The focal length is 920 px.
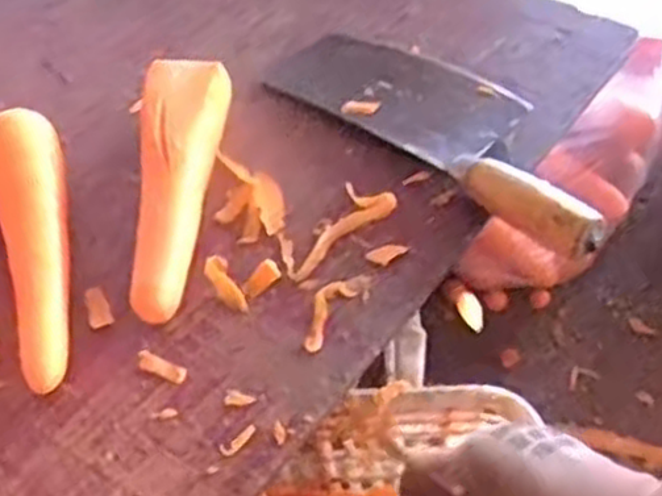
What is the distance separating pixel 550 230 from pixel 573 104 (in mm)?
136

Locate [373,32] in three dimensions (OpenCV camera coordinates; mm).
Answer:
(31, -156, 683)

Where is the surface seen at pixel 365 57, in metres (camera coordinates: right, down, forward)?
(0.025, -0.134, 0.662)

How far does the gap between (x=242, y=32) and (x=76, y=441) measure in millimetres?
341

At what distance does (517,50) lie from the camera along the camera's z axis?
0.660 meters

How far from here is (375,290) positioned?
1.758ft

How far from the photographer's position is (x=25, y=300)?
523mm

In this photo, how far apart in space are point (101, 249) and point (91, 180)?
0.219 ft

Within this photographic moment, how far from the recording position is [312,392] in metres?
0.494

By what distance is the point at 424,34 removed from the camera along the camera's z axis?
2.208ft

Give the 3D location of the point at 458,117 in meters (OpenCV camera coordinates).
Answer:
(0.084, -0.084, 0.605)

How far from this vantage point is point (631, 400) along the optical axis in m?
0.896

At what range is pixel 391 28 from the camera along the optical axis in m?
0.681

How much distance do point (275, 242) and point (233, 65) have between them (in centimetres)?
17.1

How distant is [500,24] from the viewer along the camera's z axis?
0.676 m

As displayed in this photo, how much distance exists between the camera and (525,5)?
0.684 m

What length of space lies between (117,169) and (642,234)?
0.614 meters
